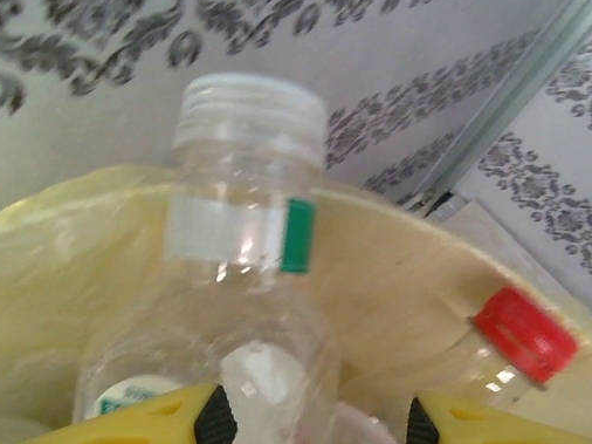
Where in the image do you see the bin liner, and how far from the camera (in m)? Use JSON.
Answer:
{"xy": [52, 274], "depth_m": 0.132}

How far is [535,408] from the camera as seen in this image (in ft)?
0.506

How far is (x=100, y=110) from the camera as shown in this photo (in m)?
0.156

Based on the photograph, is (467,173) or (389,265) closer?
(389,265)

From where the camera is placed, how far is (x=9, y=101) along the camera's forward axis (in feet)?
0.432

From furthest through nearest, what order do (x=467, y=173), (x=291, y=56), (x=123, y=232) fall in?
(x=467, y=173) → (x=291, y=56) → (x=123, y=232)

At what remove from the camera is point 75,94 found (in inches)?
5.70

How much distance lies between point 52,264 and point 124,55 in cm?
6.7

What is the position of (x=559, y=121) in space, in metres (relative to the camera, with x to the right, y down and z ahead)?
(0.305, -0.116, 0.522)

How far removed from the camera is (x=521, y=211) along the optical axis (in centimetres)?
60.2

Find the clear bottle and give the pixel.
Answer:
(245, 251)

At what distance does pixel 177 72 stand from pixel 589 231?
1.823ft

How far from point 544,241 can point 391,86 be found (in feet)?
1.326

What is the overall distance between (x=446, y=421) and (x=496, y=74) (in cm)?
48.0

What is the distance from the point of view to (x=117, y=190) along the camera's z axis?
0.134 m

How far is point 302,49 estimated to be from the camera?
8.19 inches

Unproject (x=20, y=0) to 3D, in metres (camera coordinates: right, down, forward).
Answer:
(-0.066, -0.053, 0.114)

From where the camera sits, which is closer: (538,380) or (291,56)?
(538,380)

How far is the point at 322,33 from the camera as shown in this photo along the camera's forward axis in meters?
0.208
